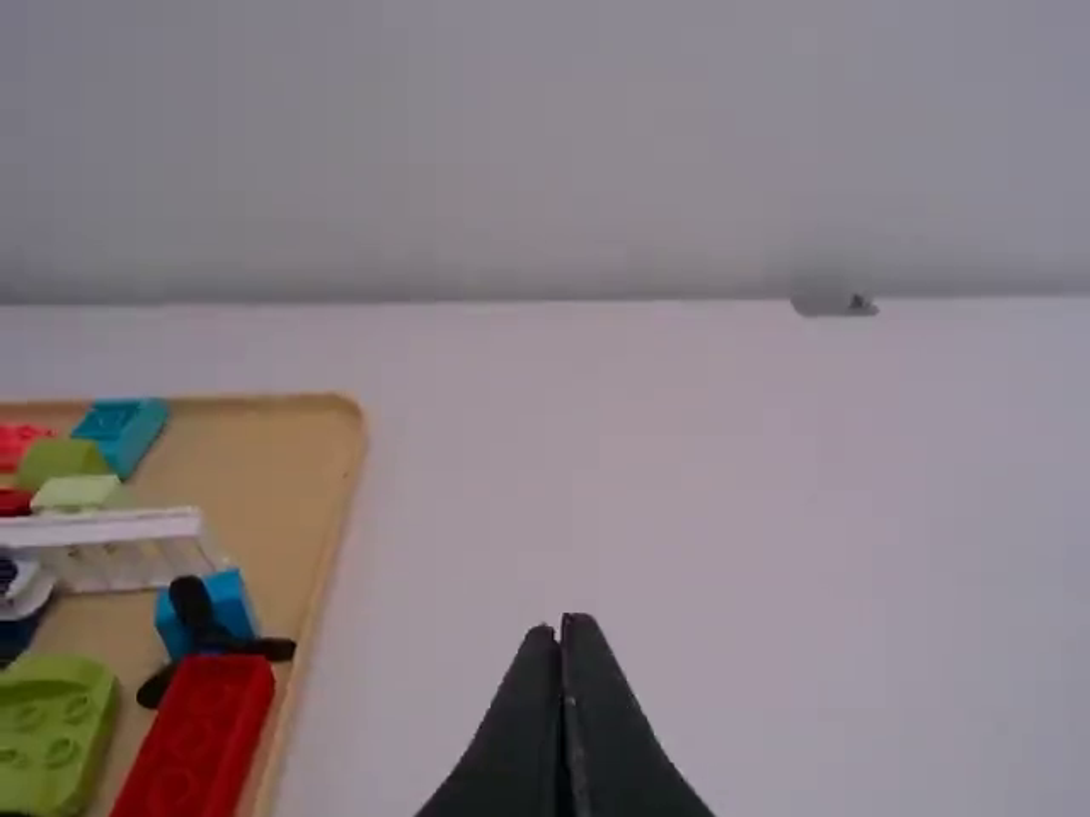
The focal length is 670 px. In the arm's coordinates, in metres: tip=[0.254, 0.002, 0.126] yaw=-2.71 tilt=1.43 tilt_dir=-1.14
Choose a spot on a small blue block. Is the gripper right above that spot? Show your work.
Small blue block: at (227, 603)
Going straight down, the gripper lands: below the image
Gap right in the image ≈ -0.133 m
Gap up in the image ≈ 0.116 m
Image right, in the arm's axes = (cos(yaw), sin(yaw)) = (cos(-2.71), sin(-2.71)) = (-0.908, -0.418)
Image up, in the arm's axes = (-sin(yaw), cos(yaw)) = (0.418, -0.908)
Move = gap right × image right + gap up × image up = -0.133 × (-0.908, -0.418) + 0.116 × (0.418, -0.908) = (0.169, -0.050) m
Target = tip + move = (0.254, 0.002) + (0.169, -0.050) = (0.423, -0.048) m
Length of the move = √(0.169² + (-0.050)²) = 0.176 m
Lined up (within 0.02 m)? 0.176 ≥ 0.02, so no
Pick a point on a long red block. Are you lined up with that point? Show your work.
Long red block: at (196, 734)
Going straight down, the gripper lands: below the image
Gap right in the image ≈ -0.128 m
Gap up in the image ≈ 0.070 m
Image right, in the arm's axes = (cos(yaw), sin(yaw)) = (cos(-2.71), sin(-2.71)) = (-0.908, -0.418)
Image up, in the arm's axes = (-sin(yaw), cos(yaw)) = (0.418, -0.908)
Move = gap right × image right + gap up × image up = -0.128 × (-0.908, -0.418) + 0.070 × (0.418, -0.908) = (0.145, -0.010) m
Target = tip + move = (0.254, 0.002) + (0.145, -0.010) = (0.399, -0.008) m
Length of the move = √(0.145² + (-0.010)²) = 0.145 m
Lined up (within 0.02 m)? 0.145 ≥ 0.02, so no
